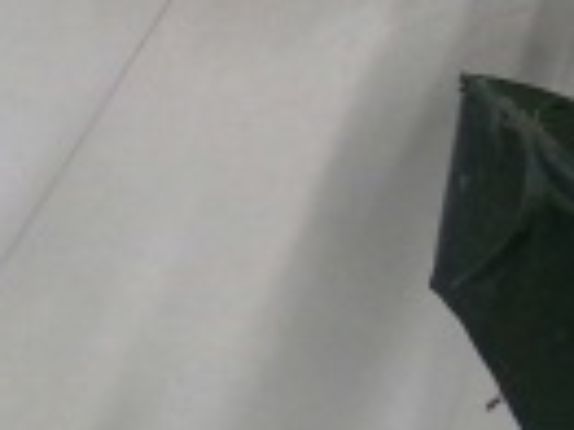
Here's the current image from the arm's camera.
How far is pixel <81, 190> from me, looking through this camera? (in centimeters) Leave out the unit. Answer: 19.6
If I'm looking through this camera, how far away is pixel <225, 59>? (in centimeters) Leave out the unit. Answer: 22.1
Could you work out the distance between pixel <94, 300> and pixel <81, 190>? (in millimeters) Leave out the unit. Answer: 25
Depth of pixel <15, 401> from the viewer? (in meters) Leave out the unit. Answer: 0.171
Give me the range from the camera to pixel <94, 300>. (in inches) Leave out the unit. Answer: 7.3
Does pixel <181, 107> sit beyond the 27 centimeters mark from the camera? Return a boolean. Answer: false
